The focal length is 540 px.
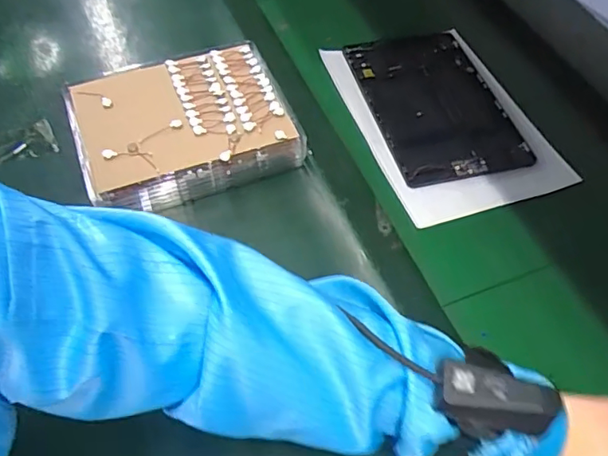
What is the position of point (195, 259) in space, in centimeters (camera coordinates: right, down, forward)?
(-5.9, 1.7, 29.3)

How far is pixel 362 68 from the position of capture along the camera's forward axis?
0.671m

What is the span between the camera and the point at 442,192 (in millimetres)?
570

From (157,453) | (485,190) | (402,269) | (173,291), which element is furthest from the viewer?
(485,190)

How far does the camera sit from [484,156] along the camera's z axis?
597 millimetres

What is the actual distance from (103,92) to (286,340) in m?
0.380

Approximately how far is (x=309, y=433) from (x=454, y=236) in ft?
0.922

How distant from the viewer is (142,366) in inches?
10.84

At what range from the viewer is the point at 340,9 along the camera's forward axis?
105.7 cm

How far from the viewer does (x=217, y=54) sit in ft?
1.980

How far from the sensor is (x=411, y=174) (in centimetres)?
58.0

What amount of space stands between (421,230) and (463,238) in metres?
0.042

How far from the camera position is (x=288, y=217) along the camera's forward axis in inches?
21.02

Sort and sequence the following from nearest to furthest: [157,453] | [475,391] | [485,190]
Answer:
1. [475,391]
2. [157,453]
3. [485,190]

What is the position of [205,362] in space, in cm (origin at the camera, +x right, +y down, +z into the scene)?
(-5.4, 7.4, 29.9)

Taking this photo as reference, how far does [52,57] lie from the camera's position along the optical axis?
649mm

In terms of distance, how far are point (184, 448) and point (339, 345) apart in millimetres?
165

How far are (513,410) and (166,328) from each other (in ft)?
0.669

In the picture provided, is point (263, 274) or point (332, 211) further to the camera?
point (332, 211)

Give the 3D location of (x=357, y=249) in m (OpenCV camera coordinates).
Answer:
(0.051, 0.020, 0.519)

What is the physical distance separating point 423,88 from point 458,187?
146mm

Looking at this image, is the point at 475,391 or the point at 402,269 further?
the point at 402,269

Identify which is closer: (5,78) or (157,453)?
(157,453)
